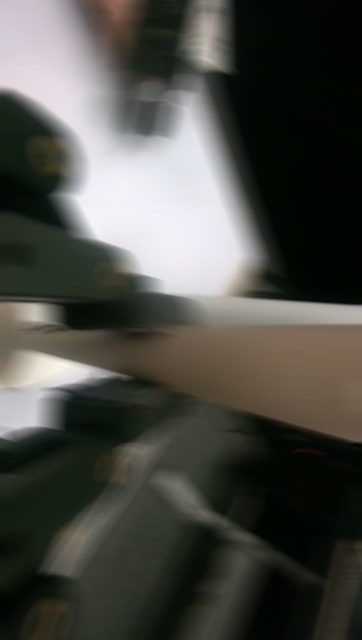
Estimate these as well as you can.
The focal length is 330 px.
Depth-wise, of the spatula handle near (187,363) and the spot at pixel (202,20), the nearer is the spatula handle near (187,363).
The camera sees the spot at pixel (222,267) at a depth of 623 millimetres.
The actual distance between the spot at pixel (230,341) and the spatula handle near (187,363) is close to 12 millimetres.
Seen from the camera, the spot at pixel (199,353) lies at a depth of 78 millimetres.
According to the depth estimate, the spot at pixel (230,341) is 75 millimetres from the camera.
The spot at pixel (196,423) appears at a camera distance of 1603 millimetres.
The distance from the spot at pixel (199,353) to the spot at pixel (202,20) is 400 millimetres.
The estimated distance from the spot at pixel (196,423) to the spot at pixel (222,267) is 1154 millimetres.
